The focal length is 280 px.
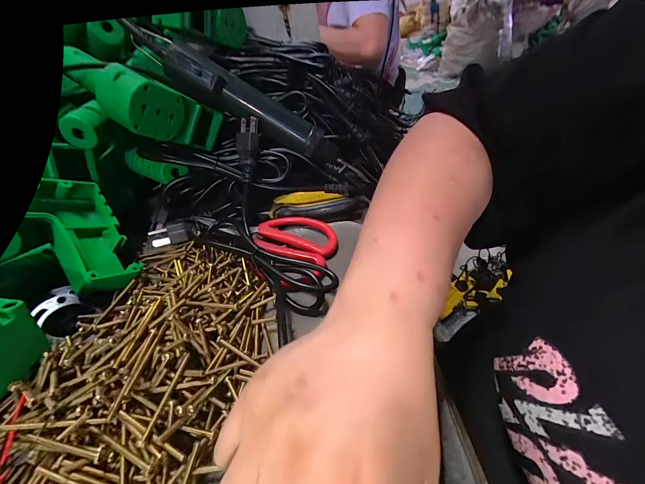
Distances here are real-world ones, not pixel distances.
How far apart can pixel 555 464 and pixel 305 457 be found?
0.131 meters

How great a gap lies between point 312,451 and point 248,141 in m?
0.272

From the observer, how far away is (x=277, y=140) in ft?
1.134

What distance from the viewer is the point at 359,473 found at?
0.098 metres

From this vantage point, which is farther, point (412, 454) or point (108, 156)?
point (108, 156)

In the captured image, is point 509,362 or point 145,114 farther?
point 145,114

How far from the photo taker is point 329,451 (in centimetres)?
10.2

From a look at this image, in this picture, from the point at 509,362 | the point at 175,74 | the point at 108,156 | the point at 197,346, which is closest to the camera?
the point at 509,362

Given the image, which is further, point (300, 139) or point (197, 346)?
point (300, 139)

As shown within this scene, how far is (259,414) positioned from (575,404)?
15.2 centimetres

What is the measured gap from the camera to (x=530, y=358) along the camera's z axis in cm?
16.7

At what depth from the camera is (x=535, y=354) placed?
16.5cm

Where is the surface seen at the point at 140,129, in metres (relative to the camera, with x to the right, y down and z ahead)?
(-0.176, -0.109, 0.275)

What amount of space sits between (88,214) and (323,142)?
0.272 metres

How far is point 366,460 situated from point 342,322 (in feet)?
0.198

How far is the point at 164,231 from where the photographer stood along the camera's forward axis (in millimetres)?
316

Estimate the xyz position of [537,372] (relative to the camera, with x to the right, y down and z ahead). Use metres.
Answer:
(0.121, 0.074, 0.160)

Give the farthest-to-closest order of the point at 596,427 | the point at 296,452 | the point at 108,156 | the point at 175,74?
1. the point at 108,156
2. the point at 175,74
3. the point at 596,427
4. the point at 296,452

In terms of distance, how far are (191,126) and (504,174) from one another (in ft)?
1.037

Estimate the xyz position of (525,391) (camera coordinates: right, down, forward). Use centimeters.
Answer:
(11.7, 8.6, 16.3)

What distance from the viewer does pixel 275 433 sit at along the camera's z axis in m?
0.112

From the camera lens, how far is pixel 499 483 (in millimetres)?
212

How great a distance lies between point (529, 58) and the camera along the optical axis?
0.651 ft
